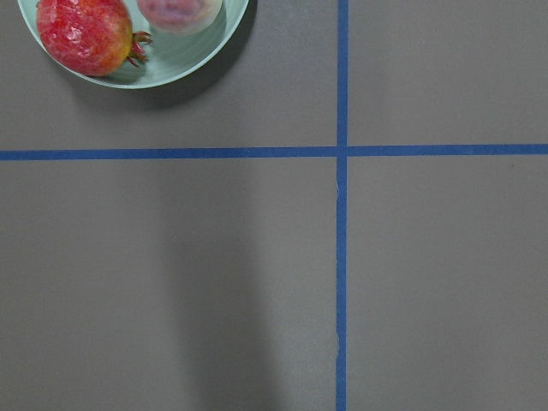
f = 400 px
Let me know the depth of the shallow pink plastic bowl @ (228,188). No shallow pink plastic bowl in view, so I can't say.
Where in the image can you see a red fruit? (83,37)
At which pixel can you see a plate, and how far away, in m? (163,68), 0.383 m
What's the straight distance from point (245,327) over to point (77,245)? ~0.194 m
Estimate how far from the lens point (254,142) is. Close to 0.396 m.
